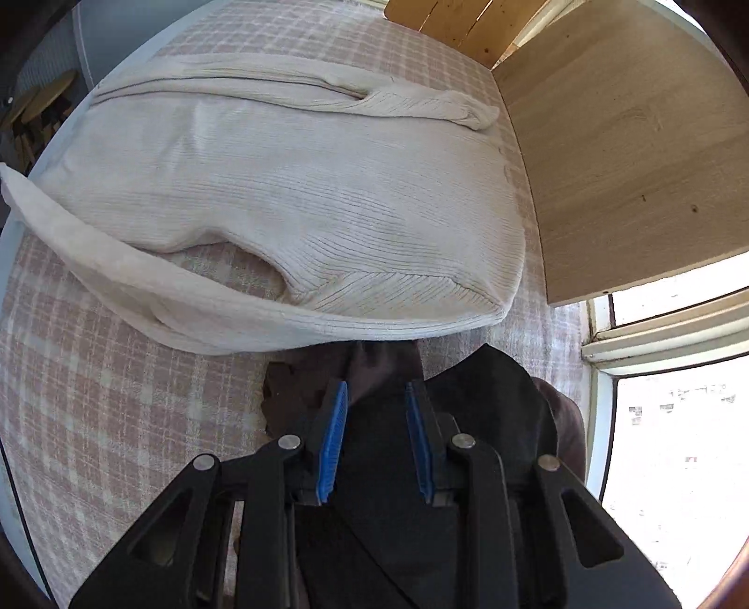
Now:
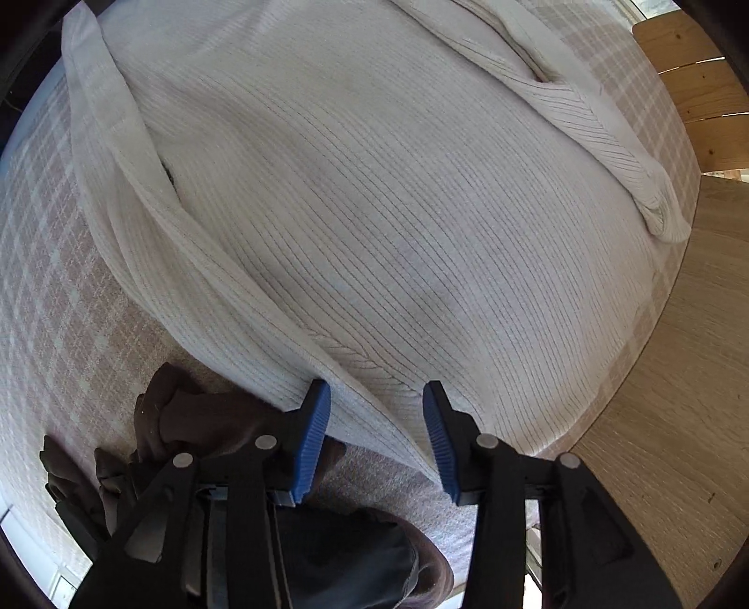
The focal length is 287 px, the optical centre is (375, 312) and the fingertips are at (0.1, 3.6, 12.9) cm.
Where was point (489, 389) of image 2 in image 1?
[459, 253]
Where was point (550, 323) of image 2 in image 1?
[459, 206]
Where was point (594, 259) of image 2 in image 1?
[455, 163]
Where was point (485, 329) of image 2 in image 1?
[427, 225]
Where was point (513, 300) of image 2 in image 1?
[429, 206]
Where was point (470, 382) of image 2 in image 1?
[446, 253]
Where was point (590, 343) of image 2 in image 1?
[492, 204]
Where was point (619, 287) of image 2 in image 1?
[482, 167]
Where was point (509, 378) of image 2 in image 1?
[464, 242]
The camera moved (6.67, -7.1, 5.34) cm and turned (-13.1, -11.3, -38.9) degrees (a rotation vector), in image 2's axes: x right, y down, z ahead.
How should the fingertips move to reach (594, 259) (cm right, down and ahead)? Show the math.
Match in image 1: (455, 163)
Lens distortion: too large to triangulate
Estimated depth ≈ 14.0 cm
Right of the camera ≈ 13.8 cm
Down from the camera ≈ -3.3 cm
From the fingertips = (right, down, depth) − fingertips = (13.8, -3.3, 14.0) − (0.1, 3.6, 12.9) = (13.7, -6.9, 1.1) cm
If I closed now, would that point be between the fingertips? no
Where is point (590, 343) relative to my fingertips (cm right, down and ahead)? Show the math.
Match in image 1: (492, 204)
Lens distortion: too large to triangulate
Estimated depth ≈ 14.7 cm
Right of the camera ≈ 13.9 cm
Down from the camera ≈ 2.0 cm
From the fingertips = (right, down, depth) − fingertips = (13.9, 2.0, 14.7) − (0.1, 3.6, 12.9) = (13.8, -1.6, 1.8) cm
If I closed now, would that point be between the fingertips? no
